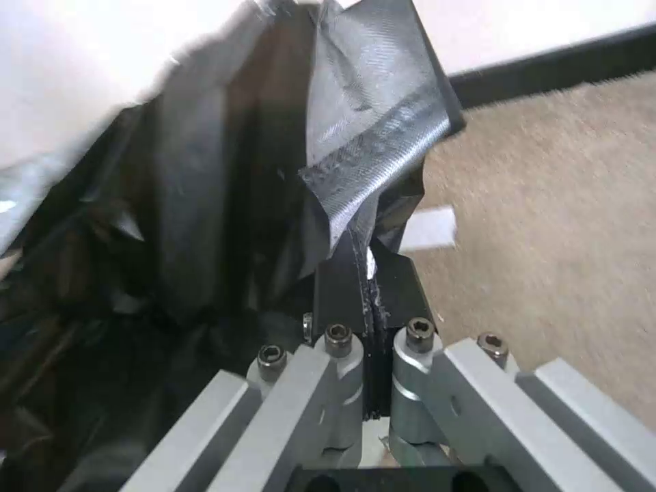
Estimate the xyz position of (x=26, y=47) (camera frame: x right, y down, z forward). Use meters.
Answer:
(-0.433, -0.212, 0.464)

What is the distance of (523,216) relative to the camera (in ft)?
1.451

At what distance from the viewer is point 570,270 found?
0.402 metres

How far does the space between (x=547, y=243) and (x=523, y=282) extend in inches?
2.03

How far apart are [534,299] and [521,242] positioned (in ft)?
0.199

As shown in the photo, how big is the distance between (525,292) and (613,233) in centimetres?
11.9

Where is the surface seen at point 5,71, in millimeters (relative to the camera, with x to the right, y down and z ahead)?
(-496, -200, 497)

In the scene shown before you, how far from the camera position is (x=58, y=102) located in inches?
21.38

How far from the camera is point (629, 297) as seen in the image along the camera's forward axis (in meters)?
0.372

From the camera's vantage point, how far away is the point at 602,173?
42.8 centimetres

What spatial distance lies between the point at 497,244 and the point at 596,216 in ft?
0.389

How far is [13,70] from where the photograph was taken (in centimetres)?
49.5

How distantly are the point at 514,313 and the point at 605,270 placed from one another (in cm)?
10.9

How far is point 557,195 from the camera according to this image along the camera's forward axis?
0.438 m

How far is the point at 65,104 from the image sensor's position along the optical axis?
548mm

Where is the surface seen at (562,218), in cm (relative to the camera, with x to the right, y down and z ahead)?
(30.1, -2.7, 42.6)

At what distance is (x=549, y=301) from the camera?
39.7cm

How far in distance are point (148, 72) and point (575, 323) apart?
63.3cm
